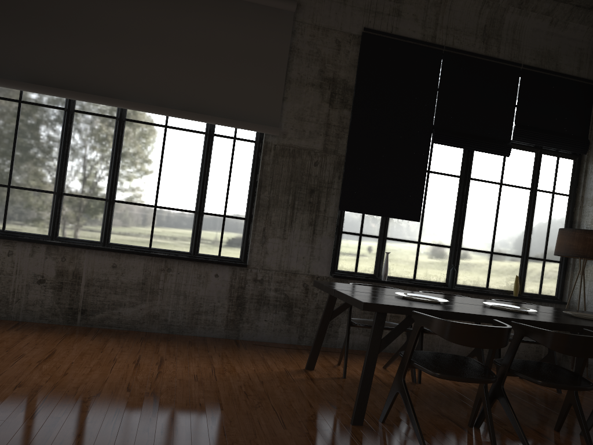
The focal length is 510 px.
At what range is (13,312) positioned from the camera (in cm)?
618

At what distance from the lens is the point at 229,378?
4.99 metres

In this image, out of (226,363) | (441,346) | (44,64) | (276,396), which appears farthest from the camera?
(441,346)

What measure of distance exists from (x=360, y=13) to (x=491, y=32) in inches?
78.6

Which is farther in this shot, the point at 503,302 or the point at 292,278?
the point at 292,278

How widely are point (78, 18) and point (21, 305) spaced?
3.53 m

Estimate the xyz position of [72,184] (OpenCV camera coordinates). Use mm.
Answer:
(-2780, -677, 6375)

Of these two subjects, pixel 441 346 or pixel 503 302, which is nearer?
pixel 503 302

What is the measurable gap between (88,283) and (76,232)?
654mm

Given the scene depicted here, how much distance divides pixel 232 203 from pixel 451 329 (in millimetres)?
3802

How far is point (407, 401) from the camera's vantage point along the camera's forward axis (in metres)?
4.03

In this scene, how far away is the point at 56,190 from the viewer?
20.7ft

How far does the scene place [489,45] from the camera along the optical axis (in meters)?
7.43

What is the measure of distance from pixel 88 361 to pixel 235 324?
218cm

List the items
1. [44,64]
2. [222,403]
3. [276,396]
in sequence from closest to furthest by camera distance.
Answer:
[222,403] < [276,396] < [44,64]

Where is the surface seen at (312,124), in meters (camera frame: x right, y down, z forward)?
(0.21, -1.53, 6.90)

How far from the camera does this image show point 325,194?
275 inches

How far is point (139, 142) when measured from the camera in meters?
6.53

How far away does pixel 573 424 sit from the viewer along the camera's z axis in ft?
16.4

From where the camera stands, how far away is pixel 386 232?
287 inches

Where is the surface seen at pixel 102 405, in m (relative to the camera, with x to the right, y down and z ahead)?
(-1.47, 1.25, 3.87)

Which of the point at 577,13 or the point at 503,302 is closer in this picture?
the point at 503,302

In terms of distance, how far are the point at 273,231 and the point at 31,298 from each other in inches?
121
